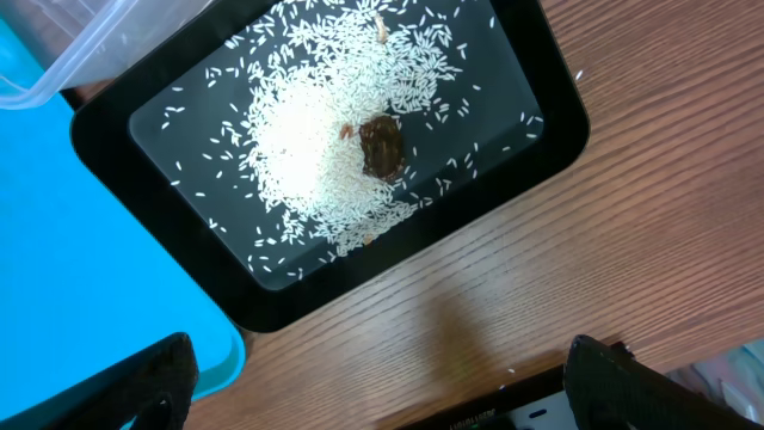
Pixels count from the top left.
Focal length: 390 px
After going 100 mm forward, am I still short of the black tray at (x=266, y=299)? yes
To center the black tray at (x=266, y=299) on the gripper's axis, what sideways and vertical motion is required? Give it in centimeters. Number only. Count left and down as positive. (9.1, 12.0)
